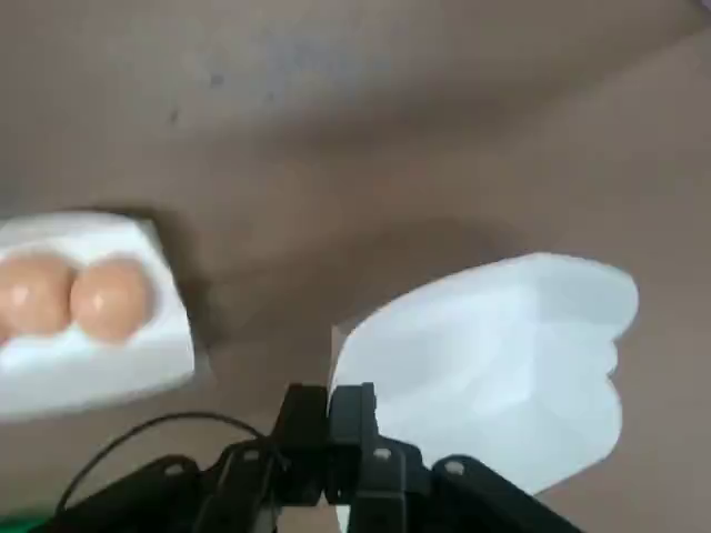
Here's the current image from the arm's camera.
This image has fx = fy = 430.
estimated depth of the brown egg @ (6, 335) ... 27.8 cm
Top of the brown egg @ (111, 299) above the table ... 3.4 cm
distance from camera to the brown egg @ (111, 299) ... 26.9 cm
